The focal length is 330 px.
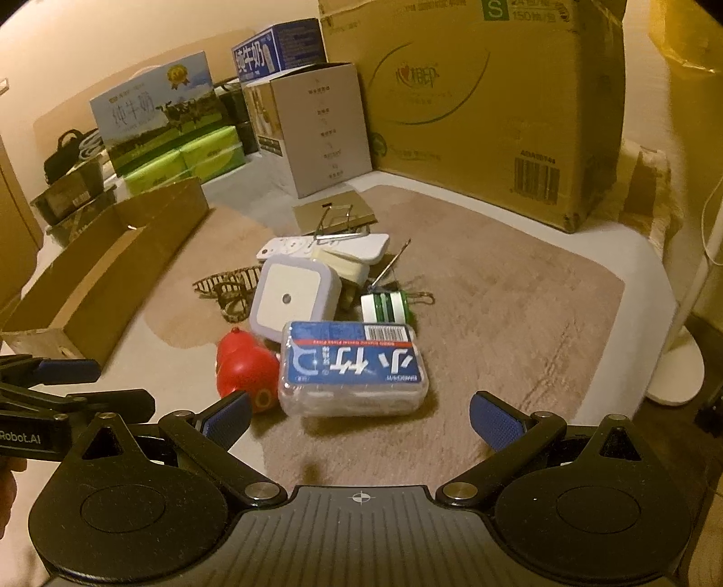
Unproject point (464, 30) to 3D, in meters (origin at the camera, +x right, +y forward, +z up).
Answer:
(0.108, 0.249, 0.295)

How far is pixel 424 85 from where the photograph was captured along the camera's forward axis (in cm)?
33.8

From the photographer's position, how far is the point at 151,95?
1.631 feet

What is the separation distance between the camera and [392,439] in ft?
0.637

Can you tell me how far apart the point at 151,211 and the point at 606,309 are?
2.170 feet

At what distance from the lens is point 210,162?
0.617 meters

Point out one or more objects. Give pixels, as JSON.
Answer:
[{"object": "clear plastic box", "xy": [353, 368]}]

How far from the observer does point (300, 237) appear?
35.7 centimetres

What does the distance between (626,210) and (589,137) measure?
151mm

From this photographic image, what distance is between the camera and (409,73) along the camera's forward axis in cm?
34.2

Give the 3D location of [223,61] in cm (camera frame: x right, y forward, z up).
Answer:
(-76.1, 137.7, 139.1)

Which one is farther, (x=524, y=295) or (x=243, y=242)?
(x=243, y=242)

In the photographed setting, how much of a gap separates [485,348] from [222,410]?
7.34 inches

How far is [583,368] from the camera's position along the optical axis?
0.655 ft

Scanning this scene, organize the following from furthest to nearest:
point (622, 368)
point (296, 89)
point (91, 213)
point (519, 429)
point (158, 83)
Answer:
point (91, 213)
point (158, 83)
point (296, 89)
point (622, 368)
point (519, 429)

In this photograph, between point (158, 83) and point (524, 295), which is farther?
point (158, 83)

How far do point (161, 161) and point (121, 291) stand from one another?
15.60 inches

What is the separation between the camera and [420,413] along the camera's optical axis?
204 mm
